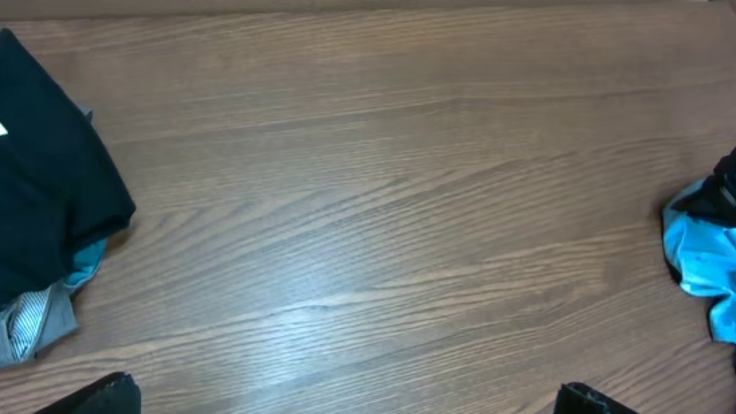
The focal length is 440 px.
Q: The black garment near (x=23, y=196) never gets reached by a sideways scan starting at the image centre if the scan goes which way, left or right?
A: right
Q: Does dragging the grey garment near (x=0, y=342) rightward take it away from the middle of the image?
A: no
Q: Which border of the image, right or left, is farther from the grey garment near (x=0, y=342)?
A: right
